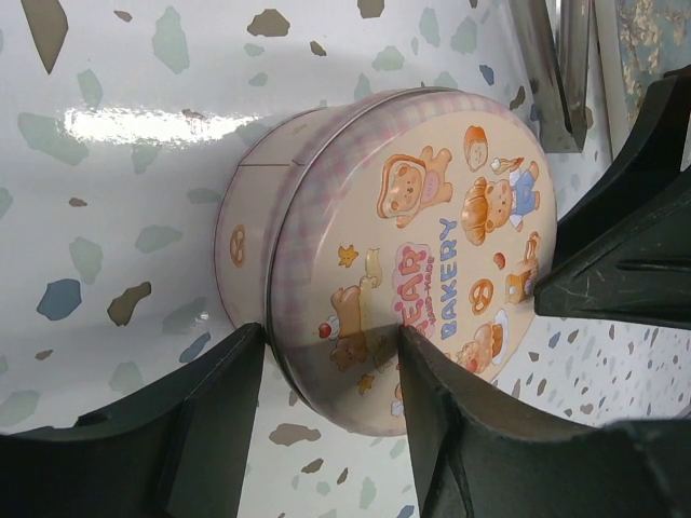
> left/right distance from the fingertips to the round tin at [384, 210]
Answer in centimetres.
1.8 to the right
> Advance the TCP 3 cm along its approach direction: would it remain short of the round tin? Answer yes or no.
No
